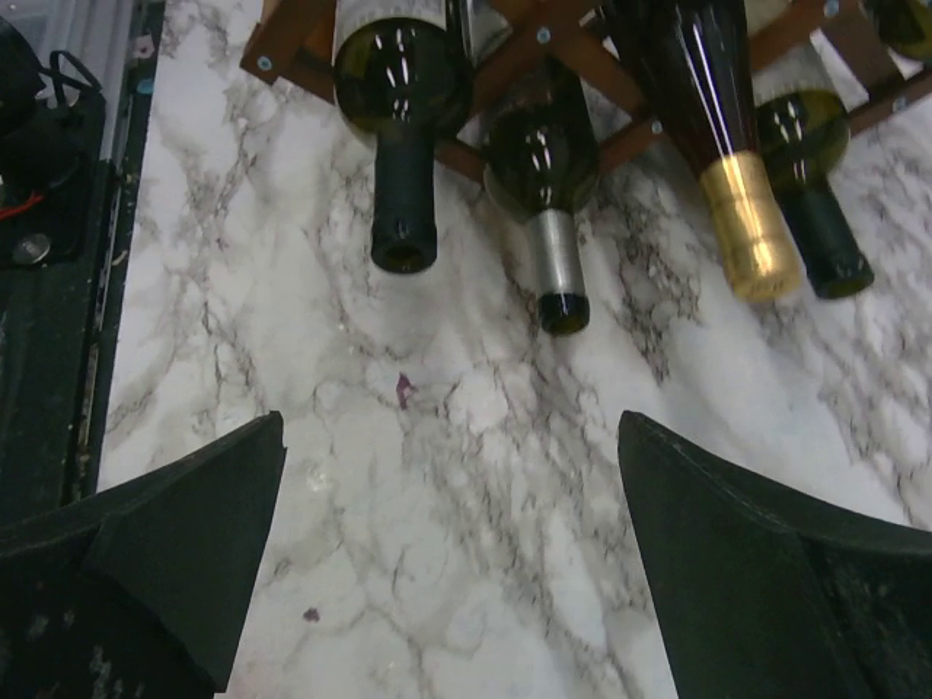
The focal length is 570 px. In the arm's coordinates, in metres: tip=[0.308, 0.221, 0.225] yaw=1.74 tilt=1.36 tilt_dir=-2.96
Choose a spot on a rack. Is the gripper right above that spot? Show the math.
Rack: at (575, 44)
Where the gripper would land: (476, 556)
Offset right in the picture ~ 0.063 m
Offset up in the picture ~ 0.249 m
Picture right, in the arm's axes = (cos(yaw), sin(yaw)) = (cos(1.74), sin(1.74)) = (-0.168, 0.986)
Picture up, in the arm's axes = (-sin(yaw), cos(yaw)) = (-0.986, -0.168)
Move = offset right * picture right + offset up * picture up = 0.063 * (-0.168, 0.986) + 0.249 * (-0.986, -0.168) = (-0.256, 0.020) m
Goal = tip + move = (0.308, 0.221) + (-0.256, 0.020) = (0.052, 0.241) m
Length of the move = sqrt((-0.256)**2 + 0.020**2) = 0.257 m
Lined up (within 0.02 m)? 0.257 >= 0.02, so no
